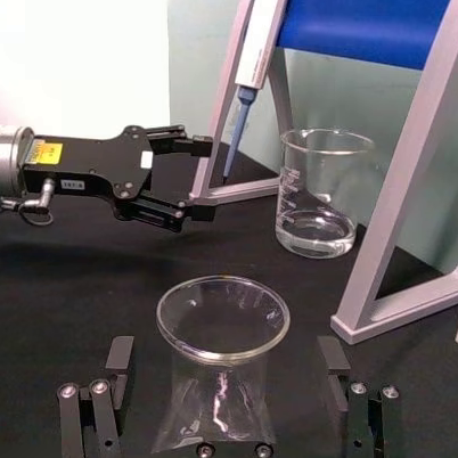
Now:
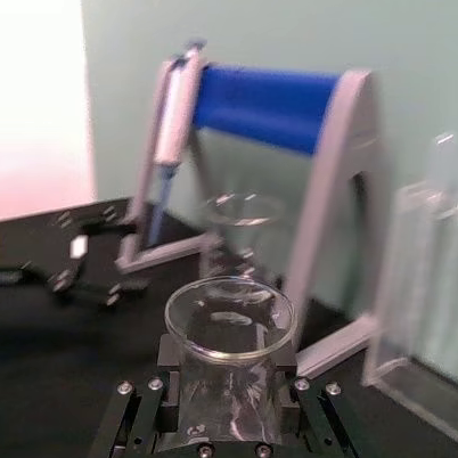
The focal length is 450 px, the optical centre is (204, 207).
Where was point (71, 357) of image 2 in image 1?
[134, 279]
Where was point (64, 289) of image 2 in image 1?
[129, 199]
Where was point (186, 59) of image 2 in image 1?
out of view
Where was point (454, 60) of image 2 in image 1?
out of view
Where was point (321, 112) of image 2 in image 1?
[438, 14]
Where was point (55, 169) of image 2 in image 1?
[131, 108]
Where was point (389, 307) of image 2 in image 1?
out of view
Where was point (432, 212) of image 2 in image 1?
out of view
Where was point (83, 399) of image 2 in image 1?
[144, 320]
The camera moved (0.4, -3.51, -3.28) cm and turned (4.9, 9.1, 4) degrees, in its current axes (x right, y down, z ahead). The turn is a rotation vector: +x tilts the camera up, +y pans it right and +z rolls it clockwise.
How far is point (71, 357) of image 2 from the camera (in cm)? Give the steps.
In image 1: (134, 279)
Lens distortion: small
With the camera's turn undone = (134, 279) rotated by (-4.9, -9.1, -4) degrees = (63, 330)
Disparity in y = 330 - 357 = -27 px
Pixels from centre = 330 - 207 = 123 px
Depth = (focal length * move down - pixels from centre * move ahead) / disparity = (450 * (-3.51) - 123 * (-3.28)) / (-27) = (-1579.5 - (-403.44)) / (-27) = -1176.06 / (-27) = 43.6 cm
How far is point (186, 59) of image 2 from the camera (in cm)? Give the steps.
In image 1: out of view, so can't triangulate
Estimated depth: about 48.6 cm
